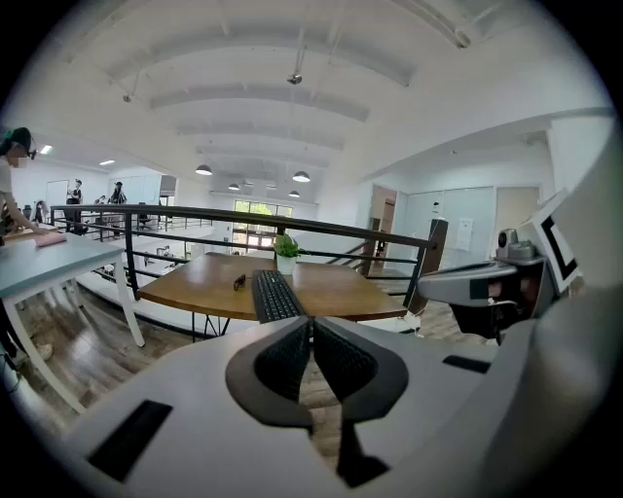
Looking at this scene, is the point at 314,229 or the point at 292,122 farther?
the point at 292,122

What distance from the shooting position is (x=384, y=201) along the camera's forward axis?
3874 mm

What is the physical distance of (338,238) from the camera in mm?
2823

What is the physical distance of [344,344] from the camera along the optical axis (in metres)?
0.07

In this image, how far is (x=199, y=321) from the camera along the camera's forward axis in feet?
2.84

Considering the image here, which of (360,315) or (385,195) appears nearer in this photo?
(360,315)

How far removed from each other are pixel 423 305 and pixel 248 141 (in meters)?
5.69

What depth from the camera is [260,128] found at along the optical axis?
335.2cm

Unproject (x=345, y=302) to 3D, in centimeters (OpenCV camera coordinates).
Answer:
(13.6, 21.9, 53.7)

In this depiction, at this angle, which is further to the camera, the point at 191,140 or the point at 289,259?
the point at 191,140

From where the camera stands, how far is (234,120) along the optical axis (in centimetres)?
291.1

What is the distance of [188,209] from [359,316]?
1.23 m

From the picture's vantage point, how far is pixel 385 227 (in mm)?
4004

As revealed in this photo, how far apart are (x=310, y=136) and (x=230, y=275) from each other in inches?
175.23

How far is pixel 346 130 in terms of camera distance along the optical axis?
325.3 cm

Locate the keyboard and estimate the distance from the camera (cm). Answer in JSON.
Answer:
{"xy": [273, 296], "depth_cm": 47.7}

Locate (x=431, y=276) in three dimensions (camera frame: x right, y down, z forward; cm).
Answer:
(12.8, 3.3, 12.7)

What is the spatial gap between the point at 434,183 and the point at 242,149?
18.305 feet
